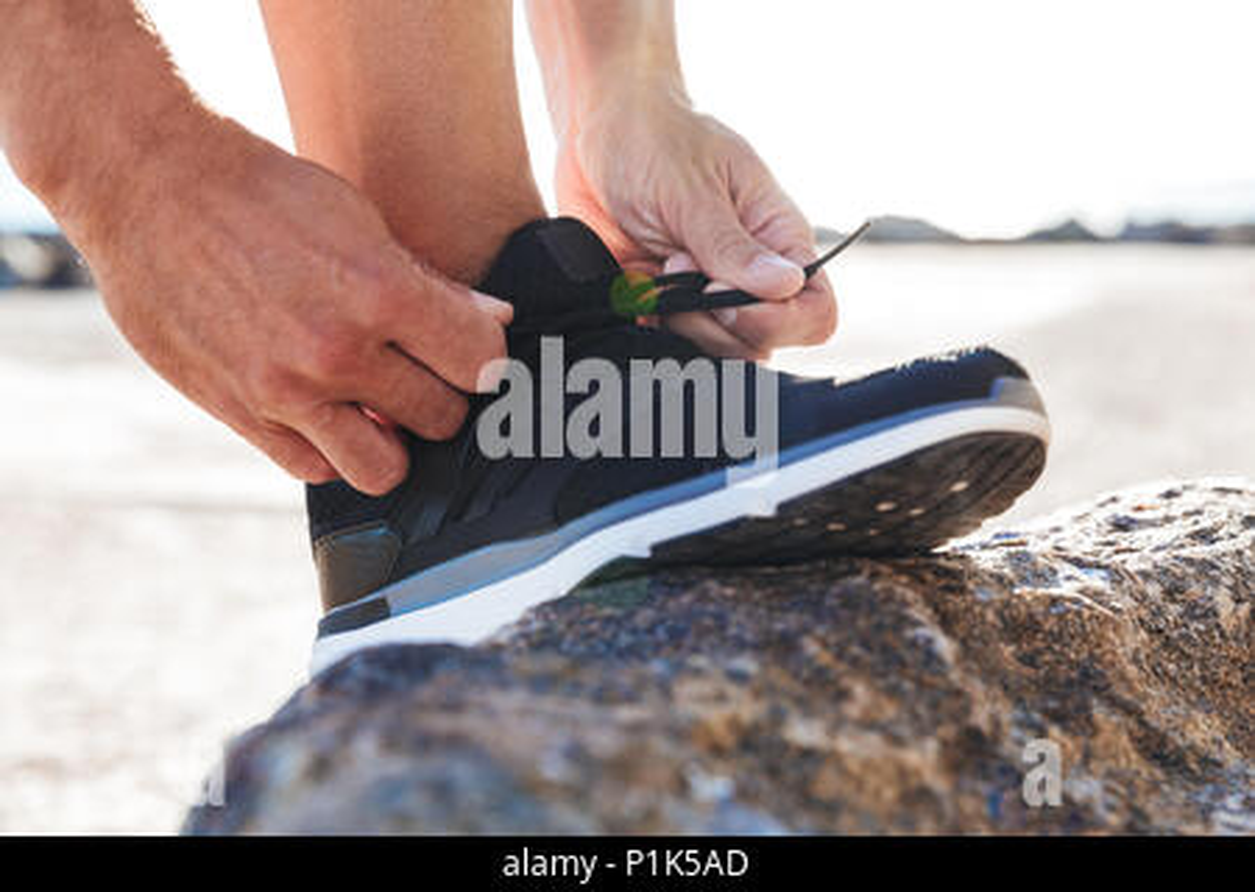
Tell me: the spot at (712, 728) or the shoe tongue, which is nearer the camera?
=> The spot at (712, 728).
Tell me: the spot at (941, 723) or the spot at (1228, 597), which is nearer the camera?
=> The spot at (941, 723).
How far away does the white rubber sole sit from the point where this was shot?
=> Close to 715 mm.
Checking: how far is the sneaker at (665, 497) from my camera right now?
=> 723 mm from the camera.
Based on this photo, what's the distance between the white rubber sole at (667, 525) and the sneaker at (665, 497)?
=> Approximately 13 mm.
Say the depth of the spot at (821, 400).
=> 722 mm.
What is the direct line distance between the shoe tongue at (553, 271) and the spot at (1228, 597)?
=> I'd say 315 mm.
